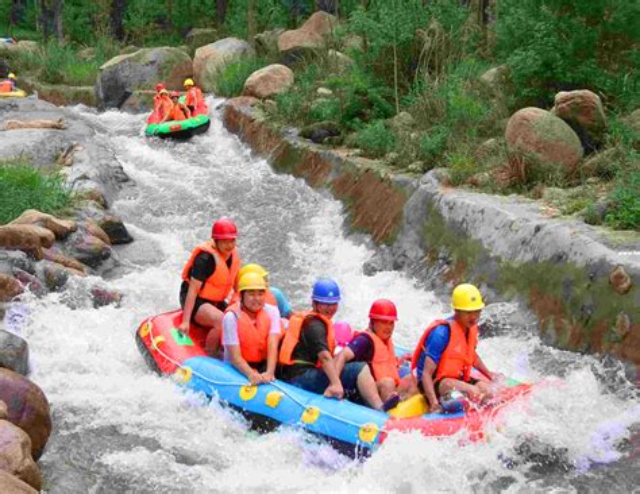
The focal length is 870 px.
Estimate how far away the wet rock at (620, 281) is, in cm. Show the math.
Edge pixels: (611, 270), (629, 291)
Physical span ≈ 19.9 cm
Span in the image = √((629 - 611)² + (291 - 270)²) = 28 px
Depth = focal length · physical span / span in the image = 870 · 19.9 / 28 = 618.3 cm
